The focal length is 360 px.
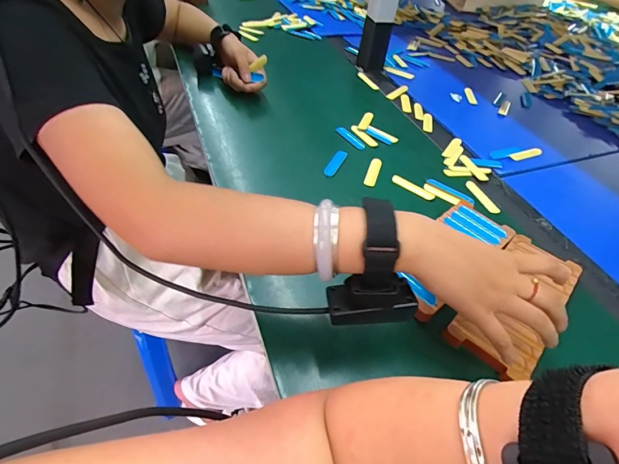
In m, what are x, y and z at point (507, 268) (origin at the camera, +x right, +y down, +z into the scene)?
(0.155, 0.029, 0.277)

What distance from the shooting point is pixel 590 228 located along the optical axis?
0.445 metres

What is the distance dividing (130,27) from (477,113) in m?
0.566

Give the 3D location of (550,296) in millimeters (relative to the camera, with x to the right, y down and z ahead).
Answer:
(190, 50, 277)

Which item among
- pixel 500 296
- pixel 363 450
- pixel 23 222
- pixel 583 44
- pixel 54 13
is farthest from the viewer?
pixel 583 44

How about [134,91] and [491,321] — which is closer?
[491,321]

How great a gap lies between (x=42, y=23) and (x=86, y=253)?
1.010 ft

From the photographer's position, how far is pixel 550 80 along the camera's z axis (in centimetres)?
72.7

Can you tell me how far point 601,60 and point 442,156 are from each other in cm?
59.4

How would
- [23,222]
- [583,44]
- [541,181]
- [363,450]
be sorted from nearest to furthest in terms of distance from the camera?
[363,450]
[23,222]
[541,181]
[583,44]

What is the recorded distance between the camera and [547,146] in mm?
568

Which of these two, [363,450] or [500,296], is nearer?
[363,450]

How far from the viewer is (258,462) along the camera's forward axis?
0.565ft

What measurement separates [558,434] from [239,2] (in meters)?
1.138

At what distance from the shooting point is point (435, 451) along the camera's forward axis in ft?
0.512

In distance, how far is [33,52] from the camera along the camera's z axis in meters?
0.300

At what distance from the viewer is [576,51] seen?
2.729 feet

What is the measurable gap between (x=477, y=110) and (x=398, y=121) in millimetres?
165

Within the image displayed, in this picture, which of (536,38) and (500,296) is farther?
(536,38)

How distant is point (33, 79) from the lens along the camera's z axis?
0.301 m

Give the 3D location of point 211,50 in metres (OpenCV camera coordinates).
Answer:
(-0.176, -0.327, 0.648)

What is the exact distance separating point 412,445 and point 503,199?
400 mm

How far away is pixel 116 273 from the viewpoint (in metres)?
0.541
